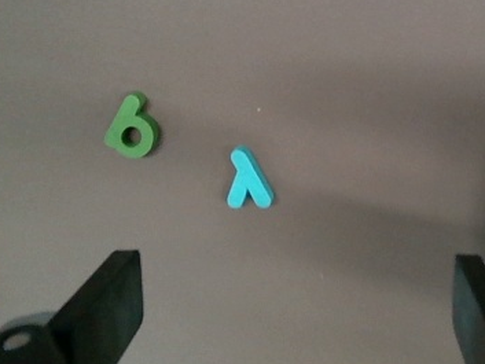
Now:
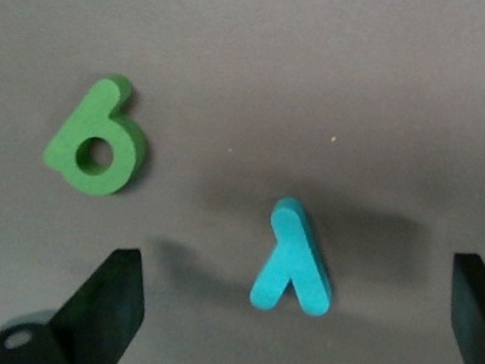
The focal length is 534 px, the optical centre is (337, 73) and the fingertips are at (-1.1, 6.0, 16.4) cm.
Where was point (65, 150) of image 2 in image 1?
[115, 136]
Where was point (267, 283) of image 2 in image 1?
[235, 194]
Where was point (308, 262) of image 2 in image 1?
[256, 179]
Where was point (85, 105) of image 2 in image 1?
[122, 110]
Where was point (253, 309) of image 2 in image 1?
[229, 208]
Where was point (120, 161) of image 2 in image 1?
[145, 138]
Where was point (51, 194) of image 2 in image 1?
[110, 161]
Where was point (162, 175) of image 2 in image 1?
[170, 142]
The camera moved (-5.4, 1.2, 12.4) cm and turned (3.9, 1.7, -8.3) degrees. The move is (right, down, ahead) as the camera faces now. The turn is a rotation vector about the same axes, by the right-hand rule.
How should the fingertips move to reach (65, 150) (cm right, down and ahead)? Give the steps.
In image 1: (115, 136)
Lens distortion: small, but there's too little parallax to triangulate reliably
Estimated depth ≈ 15.1 cm
Right of the camera = (x - centre x) · depth / focal length = (65 - 337) · 15.1 / 534 = -7.7 cm
Down from the camera = (y - centre y) · depth / focal length = (150 - 73) · 15.1 / 534 = 2.2 cm
From the fingertips = (right, down, depth) - fingertips = (-7.7, 2.2, 15.1) - (-1.1, 6.0, 16.4) = (-6.6, -3.8, -1.3) cm
Is that point where the fingertips would close? no
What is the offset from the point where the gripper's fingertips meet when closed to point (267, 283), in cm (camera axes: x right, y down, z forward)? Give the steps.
In image 1: (235, 194)
Lens distortion: small
Without the rotation = (235, 194) rotated by (-3.9, -1.7, 8.3) degrees = (197, 216)
Parallax in x = 197 - 267 = -70 px
Pixels from centre = 197 - 337 = -140 px
Depth = (focal length · move right - pixels from centre · move ahead) / parallax = (534 · (-5.4) - (-140) · 12.4) / (-70) = (-2883.6 - (-1736)) / (-70) = -1147.6 / (-70) = 16.4 cm
Right of the camera = (x - centre x) · depth / focal length = (267 - 337) · 16.4 / 534 = -2.1 cm
Down from the camera = (y - centre y) · depth / focal length = (283 - 73) · 16.4 / 534 = 6.4 cm
From the fingertips = (right, down, depth) - fingertips = (-2.1, 6.4, 16.4) - (-1.1, 6.0, 16.4) = (-1.0, 0.4, 0.0) cm
Is that point where the fingertips would close? yes
